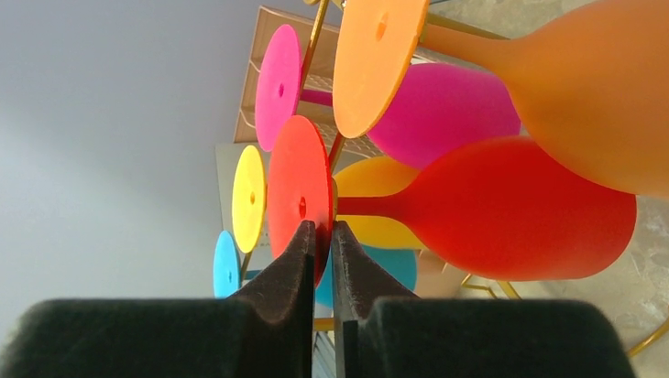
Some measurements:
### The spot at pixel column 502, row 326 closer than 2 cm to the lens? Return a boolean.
false

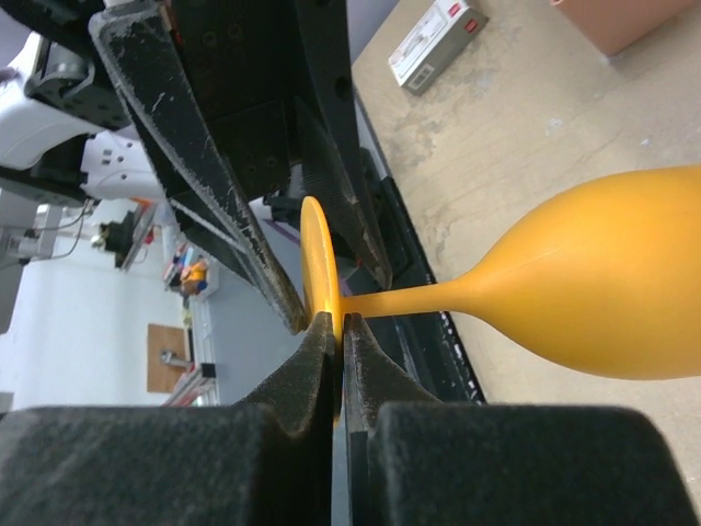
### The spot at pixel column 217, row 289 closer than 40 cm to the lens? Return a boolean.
false

